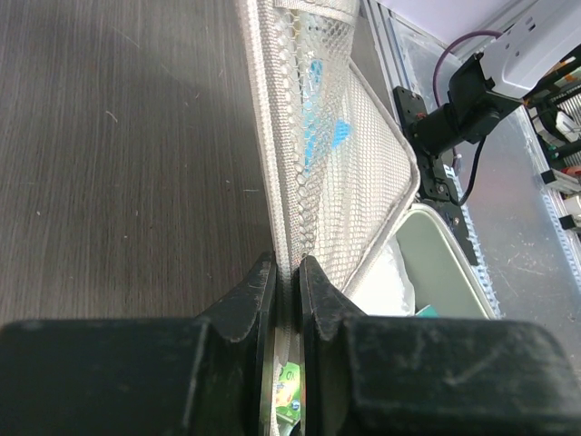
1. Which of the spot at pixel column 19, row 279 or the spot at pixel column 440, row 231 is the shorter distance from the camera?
The spot at pixel column 19, row 279.
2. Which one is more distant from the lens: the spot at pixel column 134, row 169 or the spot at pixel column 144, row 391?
The spot at pixel column 134, row 169.
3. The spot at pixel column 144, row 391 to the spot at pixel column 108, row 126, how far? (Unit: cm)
30.9cm.
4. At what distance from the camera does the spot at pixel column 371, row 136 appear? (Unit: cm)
28.7cm.
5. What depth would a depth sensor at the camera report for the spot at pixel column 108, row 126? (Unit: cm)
29.2cm.
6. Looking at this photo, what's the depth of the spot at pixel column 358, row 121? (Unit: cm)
28.1cm.
